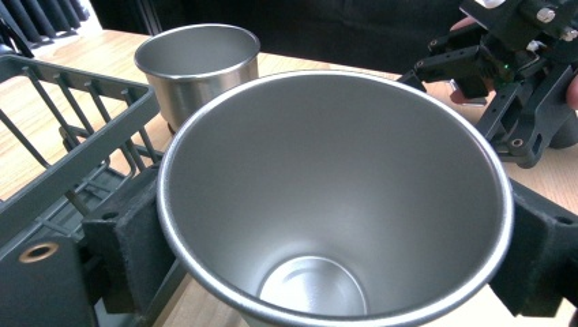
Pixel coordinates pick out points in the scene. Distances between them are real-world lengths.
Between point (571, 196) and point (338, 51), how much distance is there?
100.2cm

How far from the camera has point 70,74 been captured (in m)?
0.129

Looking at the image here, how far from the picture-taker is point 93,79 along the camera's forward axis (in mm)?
126

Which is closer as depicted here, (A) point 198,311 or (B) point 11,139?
(A) point 198,311

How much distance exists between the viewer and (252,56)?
0.595 ft

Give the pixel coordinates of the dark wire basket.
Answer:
(70, 151)

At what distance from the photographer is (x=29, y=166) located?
23.5 cm

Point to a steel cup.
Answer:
[334,205]

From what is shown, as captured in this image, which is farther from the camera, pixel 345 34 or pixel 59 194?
pixel 345 34

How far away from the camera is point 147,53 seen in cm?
19.2

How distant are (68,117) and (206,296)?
0.233 meters

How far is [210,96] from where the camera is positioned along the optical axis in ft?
0.570

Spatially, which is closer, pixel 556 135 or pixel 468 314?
pixel 468 314

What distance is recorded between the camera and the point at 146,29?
3.970 ft

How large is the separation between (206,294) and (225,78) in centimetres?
12.2

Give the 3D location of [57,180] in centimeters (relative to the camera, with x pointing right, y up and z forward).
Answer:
(-7.0, -0.5, 8.9)

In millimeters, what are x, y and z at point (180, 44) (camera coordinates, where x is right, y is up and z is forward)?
(-78, 86, 213)

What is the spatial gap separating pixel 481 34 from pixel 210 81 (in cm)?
19.5

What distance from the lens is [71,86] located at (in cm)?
13.3
